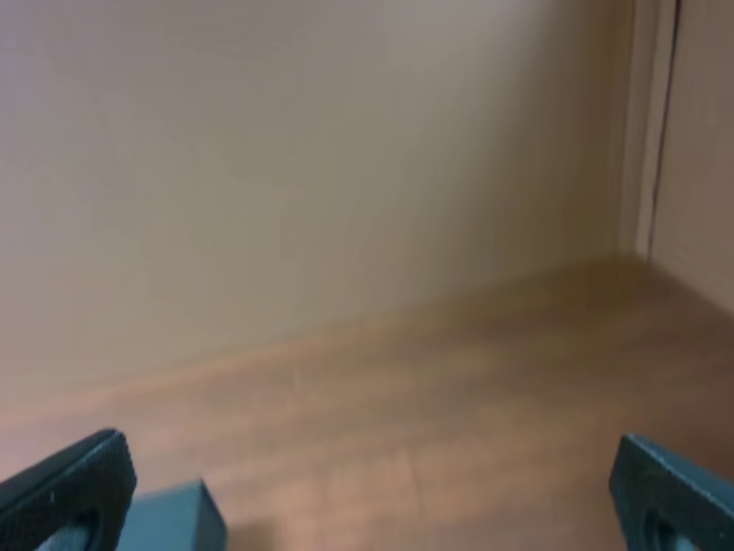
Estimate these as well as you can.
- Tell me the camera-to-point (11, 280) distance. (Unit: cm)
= 70
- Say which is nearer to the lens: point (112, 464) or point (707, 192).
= point (112, 464)
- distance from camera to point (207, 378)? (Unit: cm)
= 77
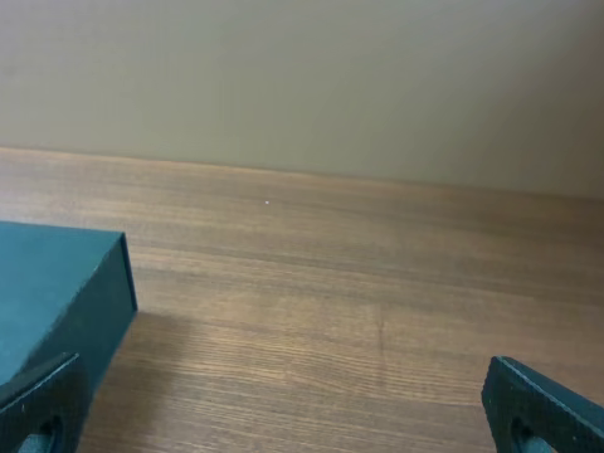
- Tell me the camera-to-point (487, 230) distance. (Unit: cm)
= 52
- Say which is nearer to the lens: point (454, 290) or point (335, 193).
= point (454, 290)
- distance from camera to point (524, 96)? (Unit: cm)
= 56
